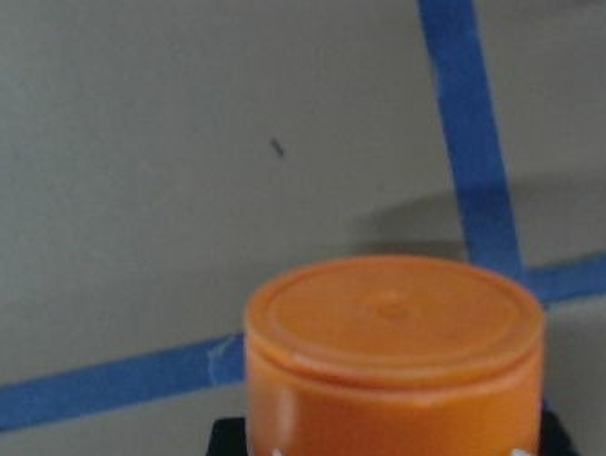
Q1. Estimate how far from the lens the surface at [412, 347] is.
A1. about 12.4 cm

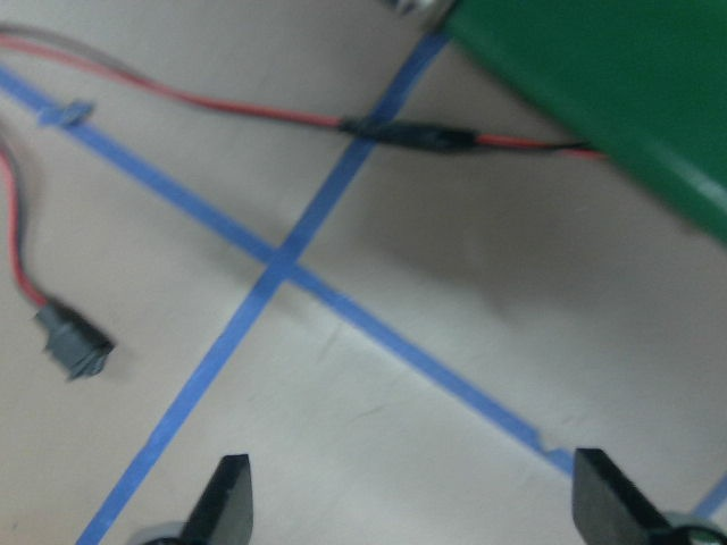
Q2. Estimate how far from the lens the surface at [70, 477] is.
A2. about 26.1 cm

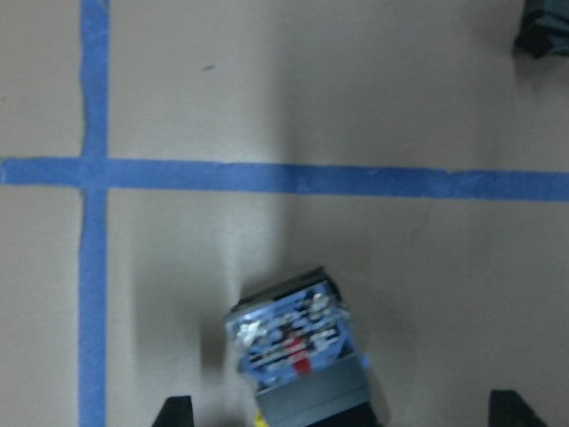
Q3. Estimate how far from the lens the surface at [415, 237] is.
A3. about 16.3 cm

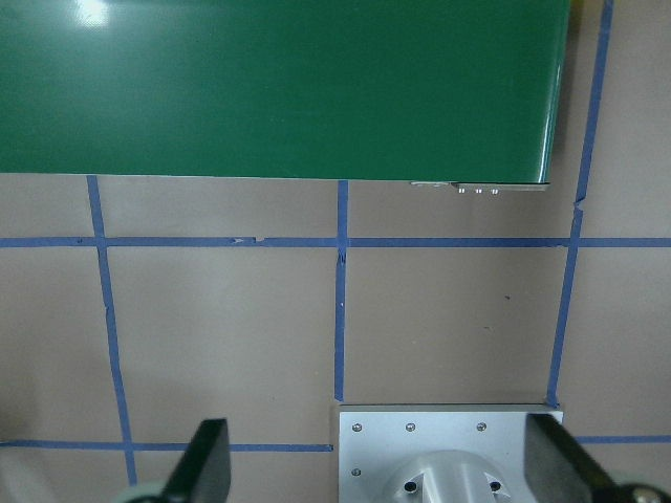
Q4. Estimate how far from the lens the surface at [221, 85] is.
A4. about 38.5 cm

